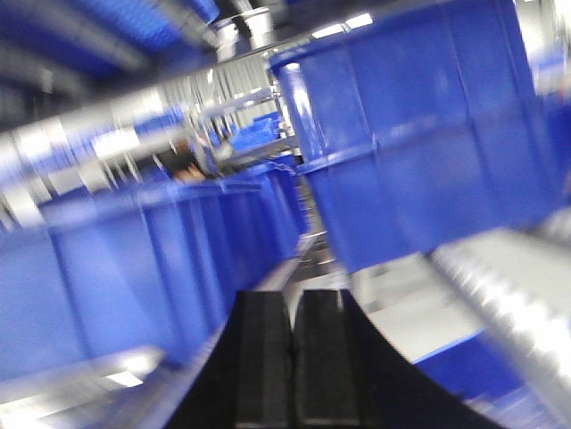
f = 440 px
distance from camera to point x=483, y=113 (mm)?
Around 573 mm.

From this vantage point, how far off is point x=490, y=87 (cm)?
Around 57.1 cm.

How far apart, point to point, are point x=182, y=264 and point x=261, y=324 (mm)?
Around 333 mm.

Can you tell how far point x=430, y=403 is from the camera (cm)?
Around 7.2 cm.

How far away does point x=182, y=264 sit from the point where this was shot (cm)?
Around 41.7 cm.

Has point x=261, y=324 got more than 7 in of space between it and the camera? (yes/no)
No.

